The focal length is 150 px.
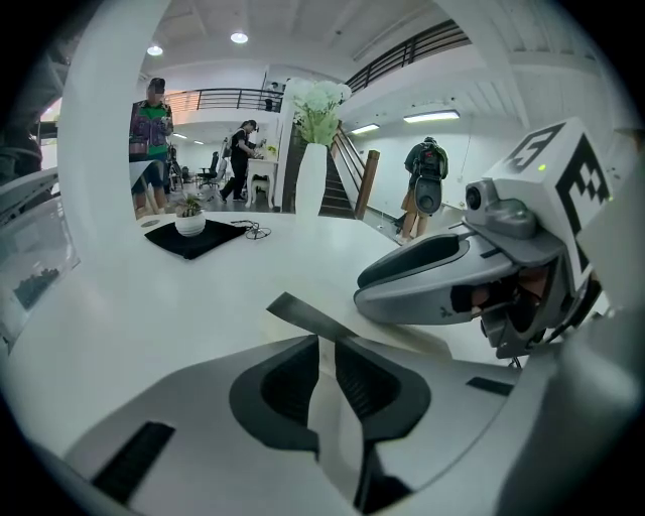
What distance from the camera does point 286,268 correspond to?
224mm

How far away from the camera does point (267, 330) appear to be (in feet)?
0.43

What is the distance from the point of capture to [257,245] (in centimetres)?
26.9

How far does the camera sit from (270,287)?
182 mm

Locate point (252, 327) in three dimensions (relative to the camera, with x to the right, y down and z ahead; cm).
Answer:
(-6.8, 6.2, 13.0)

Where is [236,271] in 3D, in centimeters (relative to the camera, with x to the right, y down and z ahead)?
(-12.2, 1.5, 19.5)

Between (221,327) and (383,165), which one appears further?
(383,165)

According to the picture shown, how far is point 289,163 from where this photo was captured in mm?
1907

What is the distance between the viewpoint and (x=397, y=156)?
3.00 metres

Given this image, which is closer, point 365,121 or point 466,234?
point 466,234

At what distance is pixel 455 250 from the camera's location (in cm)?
10.2

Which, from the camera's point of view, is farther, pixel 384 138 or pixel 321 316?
pixel 384 138

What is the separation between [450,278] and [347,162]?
12.033 feet

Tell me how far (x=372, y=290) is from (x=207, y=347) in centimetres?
14.3

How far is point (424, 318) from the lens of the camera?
0.08 meters

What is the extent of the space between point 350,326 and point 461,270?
11.6cm

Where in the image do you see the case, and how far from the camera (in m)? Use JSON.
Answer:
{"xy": [307, 315], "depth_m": 0.155}

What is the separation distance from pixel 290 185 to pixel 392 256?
7.570ft
